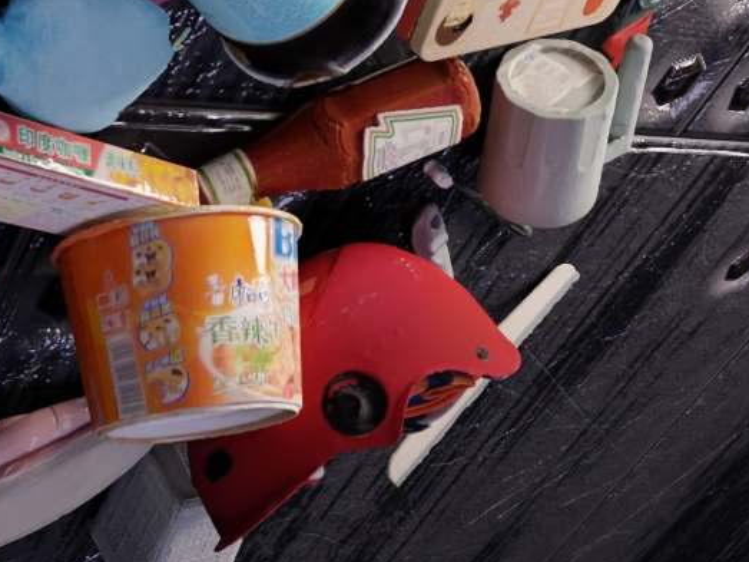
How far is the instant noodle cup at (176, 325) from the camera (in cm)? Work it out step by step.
Opposite edges: (51, 260), (298, 260)
Physical size across the line of sight ≈ 14.4 cm
Size in pixels = 298 - 51 = 247 px
Focal length ≈ 1310 px
Distance from the camera = focal length · physical size / size in pixels = 1310 · 14.4 / 247 = 76.4 cm
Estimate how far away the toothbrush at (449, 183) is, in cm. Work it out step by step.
Opposite edges: (424, 163), (525, 236)
Physical size across the line of sight ≈ 9.3 cm
Size in pixels = √((525 - 424)² + (236 - 163)²) = 125 px
Distance from the camera = focal length · physical size / size in pixels = 1310 · 9.3 / 125 = 97.5 cm
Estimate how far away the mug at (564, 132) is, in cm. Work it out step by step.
Opposite edges: (562, 38), (562, 227)
Physical size across the line of sight ≈ 12.8 cm
Size in pixels = 227 - 38 = 189 px
Distance from the camera = focal length · physical size / size in pixels = 1310 · 12.8 / 189 = 88.7 cm
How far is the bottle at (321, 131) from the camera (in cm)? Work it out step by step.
Opposite edges: (201, 196), (477, 85)
Physical size across the line of sight ≈ 18.0 cm
Size in pixels = √((477 - 201)² + (196 - 85)²) = 297 px
Distance from the camera = focal length · physical size / size in pixels = 1310 · 18.0 / 297 = 79.4 cm
